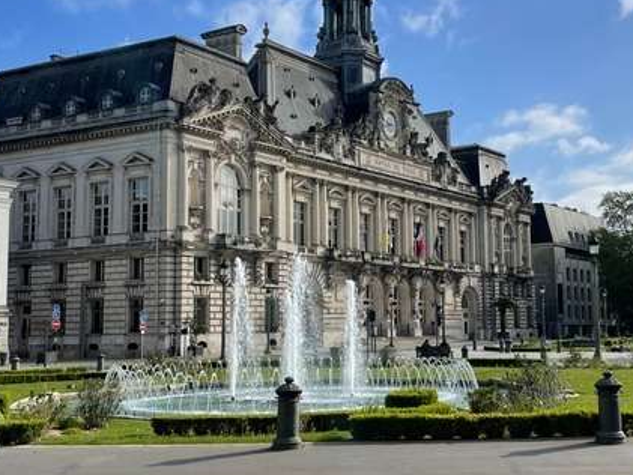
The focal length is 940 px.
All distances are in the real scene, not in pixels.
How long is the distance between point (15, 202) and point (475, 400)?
5589 centimetres

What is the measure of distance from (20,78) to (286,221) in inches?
896

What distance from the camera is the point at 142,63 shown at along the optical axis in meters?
65.7

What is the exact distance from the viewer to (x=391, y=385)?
108 ft

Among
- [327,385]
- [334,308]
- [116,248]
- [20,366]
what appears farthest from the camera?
[334,308]

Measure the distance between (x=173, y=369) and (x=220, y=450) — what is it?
25101 millimetres

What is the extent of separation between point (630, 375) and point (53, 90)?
49027mm

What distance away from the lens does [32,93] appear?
233ft

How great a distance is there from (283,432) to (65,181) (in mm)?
54407

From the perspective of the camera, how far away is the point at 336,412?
18566mm

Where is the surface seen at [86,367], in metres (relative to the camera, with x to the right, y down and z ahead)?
(-11.03, 6.27, 46.09)

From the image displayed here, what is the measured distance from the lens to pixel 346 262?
78.4 meters

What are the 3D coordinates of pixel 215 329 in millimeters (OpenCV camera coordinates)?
(-6806, 6305, 64438)

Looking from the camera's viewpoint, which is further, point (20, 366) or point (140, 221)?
point (140, 221)

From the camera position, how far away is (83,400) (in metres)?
20.9

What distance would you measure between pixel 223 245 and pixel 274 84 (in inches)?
668

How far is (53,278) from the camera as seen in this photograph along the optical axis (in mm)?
66604

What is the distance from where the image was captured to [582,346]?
7290cm

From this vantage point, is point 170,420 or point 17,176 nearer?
point 170,420

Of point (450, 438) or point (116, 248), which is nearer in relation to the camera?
point (450, 438)

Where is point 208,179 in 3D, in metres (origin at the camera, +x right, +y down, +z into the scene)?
(-7.33, -3.93, 64.67)

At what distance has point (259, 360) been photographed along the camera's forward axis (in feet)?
167

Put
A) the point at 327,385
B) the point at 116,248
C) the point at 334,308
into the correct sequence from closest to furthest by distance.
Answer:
the point at 327,385, the point at 116,248, the point at 334,308
